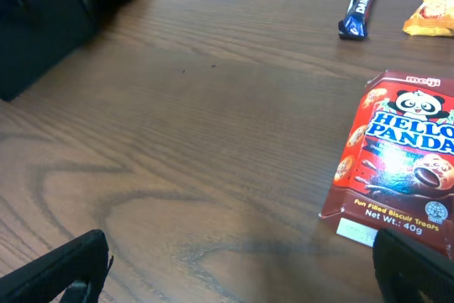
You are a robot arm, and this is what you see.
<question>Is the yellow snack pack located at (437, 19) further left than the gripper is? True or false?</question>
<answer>False</answer>
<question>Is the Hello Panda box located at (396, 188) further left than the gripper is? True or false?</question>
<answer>False</answer>
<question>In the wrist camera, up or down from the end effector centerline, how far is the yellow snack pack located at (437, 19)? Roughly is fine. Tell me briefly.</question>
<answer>Nudge it 8 centimeters up.</answer>
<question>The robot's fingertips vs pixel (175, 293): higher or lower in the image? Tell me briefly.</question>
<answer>The robot's fingertips are higher in the image.</answer>
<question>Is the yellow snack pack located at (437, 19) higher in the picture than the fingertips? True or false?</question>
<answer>True.</answer>
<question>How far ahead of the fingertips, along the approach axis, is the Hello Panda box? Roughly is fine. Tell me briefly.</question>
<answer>Close to 7 centimeters.</answer>
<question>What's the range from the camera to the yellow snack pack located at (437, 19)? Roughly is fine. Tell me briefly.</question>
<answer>29 centimeters or so.</answer>
